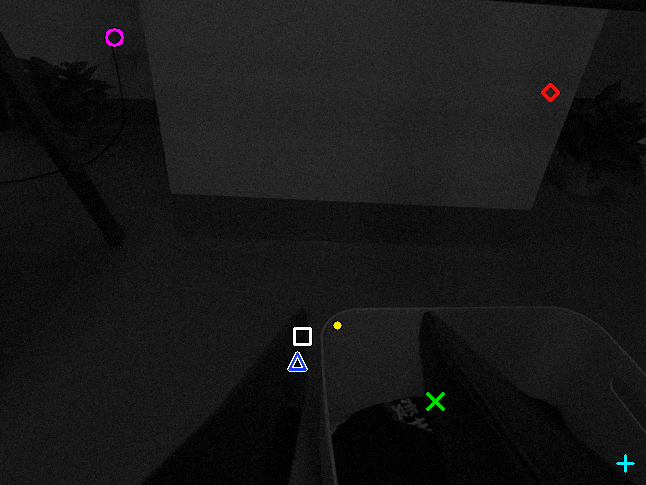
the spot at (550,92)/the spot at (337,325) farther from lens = spot at (550,92)
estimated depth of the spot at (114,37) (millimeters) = 1433
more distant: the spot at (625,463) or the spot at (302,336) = spot at (625,463)
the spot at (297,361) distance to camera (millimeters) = 80
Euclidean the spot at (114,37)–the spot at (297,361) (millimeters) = 1728
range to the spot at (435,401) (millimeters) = 88
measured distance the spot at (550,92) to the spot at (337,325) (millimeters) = 750
